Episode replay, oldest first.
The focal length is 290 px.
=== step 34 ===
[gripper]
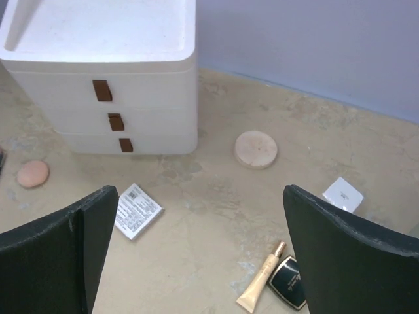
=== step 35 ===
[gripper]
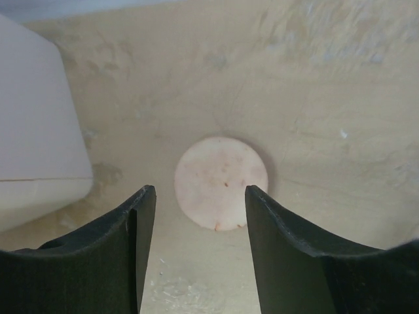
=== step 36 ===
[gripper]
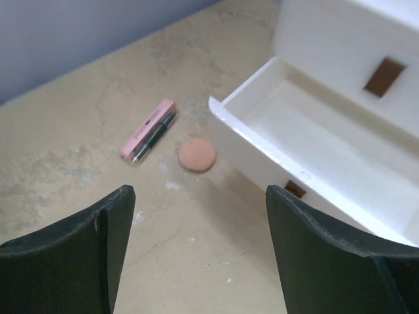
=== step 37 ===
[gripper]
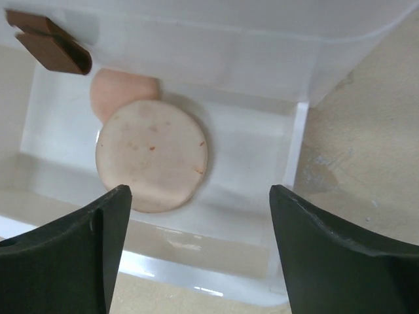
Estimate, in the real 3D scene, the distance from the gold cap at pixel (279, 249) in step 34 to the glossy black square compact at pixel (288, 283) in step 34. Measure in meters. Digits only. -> 0.057
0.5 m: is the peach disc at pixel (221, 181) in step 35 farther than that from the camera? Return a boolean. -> False
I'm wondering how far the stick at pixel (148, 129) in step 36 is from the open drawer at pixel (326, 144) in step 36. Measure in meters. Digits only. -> 0.269
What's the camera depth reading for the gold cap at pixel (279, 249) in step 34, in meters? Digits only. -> 0.490
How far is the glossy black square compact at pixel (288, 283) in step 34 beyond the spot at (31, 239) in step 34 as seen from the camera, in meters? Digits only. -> 0.378
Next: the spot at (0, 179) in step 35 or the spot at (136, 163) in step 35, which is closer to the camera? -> spot at (0, 179) in step 35
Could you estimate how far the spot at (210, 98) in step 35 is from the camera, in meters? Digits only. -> 0.278
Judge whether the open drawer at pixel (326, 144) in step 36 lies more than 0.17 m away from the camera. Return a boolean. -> True
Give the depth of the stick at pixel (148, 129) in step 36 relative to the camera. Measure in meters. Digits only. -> 0.464
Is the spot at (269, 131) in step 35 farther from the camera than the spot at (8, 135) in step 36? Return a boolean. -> False
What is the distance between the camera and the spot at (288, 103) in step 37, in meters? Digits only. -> 0.228
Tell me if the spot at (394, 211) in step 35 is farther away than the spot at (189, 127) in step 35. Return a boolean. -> False
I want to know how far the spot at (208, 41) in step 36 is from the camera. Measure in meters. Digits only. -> 0.597
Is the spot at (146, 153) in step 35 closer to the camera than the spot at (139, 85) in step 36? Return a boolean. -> True
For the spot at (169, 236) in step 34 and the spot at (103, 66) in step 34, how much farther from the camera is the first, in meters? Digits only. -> 0.128
